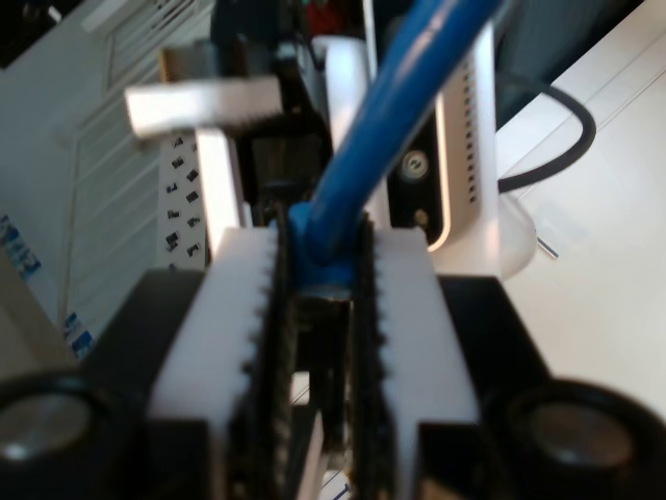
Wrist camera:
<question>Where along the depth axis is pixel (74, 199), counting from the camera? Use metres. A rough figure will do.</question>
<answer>2.94 metres.</answer>
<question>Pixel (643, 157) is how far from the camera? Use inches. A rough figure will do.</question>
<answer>63 inches.</answer>
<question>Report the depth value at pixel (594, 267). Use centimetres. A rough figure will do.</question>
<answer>155 centimetres.</answer>
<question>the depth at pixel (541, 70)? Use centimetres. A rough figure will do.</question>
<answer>158 centimetres.</answer>
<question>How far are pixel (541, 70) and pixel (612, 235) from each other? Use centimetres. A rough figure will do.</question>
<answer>44 centimetres.</answer>
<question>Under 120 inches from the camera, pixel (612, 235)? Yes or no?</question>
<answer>Yes.</answer>
